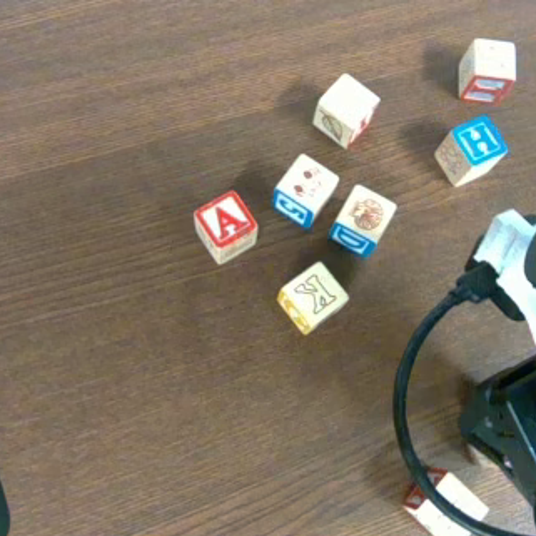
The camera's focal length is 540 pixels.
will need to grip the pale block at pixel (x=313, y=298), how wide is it 3.5 cm
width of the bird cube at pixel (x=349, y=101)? 3.6 cm
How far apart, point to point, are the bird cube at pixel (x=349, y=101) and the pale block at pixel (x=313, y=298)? 14.3 cm
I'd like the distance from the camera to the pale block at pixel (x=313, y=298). 32.9 cm
